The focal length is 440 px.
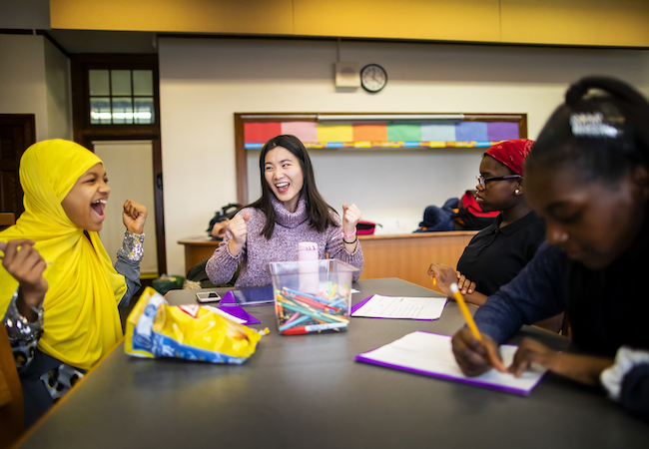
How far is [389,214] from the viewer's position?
4.77 metres

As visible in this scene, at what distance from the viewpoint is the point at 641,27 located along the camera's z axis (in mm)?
4648

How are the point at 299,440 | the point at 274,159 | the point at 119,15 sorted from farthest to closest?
the point at 119,15 → the point at 274,159 → the point at 299,440

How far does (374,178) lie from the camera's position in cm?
472

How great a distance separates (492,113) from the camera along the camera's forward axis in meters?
4.71

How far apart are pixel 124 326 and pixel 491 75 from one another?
4495 millimetres

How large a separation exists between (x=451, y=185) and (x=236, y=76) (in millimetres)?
2548

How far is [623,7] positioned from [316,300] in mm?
5266

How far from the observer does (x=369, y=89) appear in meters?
4.50

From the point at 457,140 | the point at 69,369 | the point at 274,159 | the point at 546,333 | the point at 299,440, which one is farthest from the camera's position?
the point at 457,140

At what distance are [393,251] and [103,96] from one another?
12.6 ft

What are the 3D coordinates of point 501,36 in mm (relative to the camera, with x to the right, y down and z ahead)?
(1761, -1870, 4391)

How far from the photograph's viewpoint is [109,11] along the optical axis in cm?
386

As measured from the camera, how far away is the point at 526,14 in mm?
4406

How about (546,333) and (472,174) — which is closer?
(546,333)

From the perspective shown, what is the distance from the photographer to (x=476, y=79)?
472 centimetres

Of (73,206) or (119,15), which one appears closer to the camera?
(73,206)

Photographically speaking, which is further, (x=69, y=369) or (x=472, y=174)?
(x=472, y=174)

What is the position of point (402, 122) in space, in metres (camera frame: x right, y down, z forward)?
(0.80, -1.04, 4.50)

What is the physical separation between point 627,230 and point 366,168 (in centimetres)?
409

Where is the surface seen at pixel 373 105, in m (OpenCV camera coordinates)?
(0.51, -1.23, 4.54)

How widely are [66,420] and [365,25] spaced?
423cm

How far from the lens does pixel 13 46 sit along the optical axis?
14.6 feet
